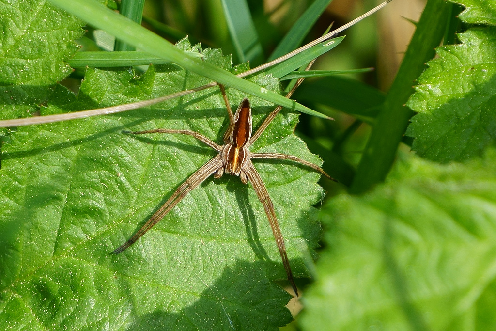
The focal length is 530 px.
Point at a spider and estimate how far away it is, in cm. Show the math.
Location: (232, 165)
Edges: (114, 252), (296, 157)
Size in pixels = √((296 − 114)² + (252 − 157)²) = 205 px
Actual size ≈ 3.3 cm
Distance = focal length × actual size / size in pixels = 530 × 3.3 / 205 = 8.5 cm
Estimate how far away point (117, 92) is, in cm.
8.0
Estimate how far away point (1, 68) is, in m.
0.078
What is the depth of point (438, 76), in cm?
8.1
